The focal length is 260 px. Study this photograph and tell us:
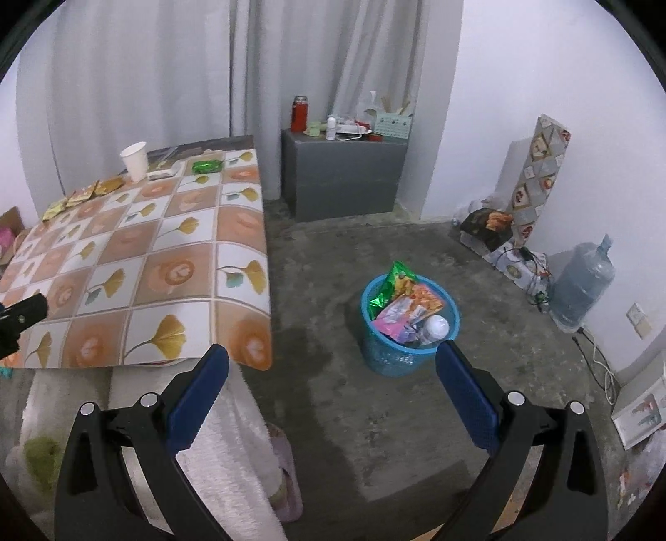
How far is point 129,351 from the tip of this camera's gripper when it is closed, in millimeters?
200

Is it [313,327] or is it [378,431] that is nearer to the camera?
[378,431]

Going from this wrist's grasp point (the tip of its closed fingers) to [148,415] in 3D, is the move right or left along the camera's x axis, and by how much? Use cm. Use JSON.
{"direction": "left", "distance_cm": 5.5}

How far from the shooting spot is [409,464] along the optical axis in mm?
501

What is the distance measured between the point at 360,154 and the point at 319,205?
31.7 cm

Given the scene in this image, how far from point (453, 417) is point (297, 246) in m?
0.884

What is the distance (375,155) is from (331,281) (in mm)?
639

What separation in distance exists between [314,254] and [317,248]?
46 mm

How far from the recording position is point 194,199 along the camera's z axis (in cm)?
40.0

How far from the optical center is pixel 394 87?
1.169m

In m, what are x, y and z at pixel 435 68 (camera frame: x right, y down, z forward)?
(0.524, -1.029, 0.885)

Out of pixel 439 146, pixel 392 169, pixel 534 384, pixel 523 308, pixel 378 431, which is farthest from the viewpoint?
pixel 392 169

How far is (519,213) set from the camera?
1036 mm

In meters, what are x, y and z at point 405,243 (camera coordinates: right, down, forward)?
(0.361, -0.150, 1.184)

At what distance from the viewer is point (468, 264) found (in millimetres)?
1111

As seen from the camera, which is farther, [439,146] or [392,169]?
[392,169]

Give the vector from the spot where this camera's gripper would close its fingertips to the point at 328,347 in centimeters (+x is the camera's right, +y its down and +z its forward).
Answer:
(-0.5, 18.1, 62.6)

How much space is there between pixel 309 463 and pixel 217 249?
534 millimetres

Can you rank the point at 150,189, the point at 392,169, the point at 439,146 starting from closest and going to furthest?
the point at 150,189 < the point at 439,146 < the point at 392,169

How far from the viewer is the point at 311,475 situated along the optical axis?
475 millimetres

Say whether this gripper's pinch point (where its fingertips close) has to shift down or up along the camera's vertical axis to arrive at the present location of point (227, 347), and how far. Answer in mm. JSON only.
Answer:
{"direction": "down", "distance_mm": 30}

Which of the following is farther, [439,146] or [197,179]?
[439,146]

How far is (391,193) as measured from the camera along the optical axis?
1304mm

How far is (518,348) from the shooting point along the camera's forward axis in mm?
764

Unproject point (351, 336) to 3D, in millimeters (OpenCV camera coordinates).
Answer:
(68, 194, 789)

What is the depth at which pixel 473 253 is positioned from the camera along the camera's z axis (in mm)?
1187

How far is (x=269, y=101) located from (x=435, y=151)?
83.9 centimetres
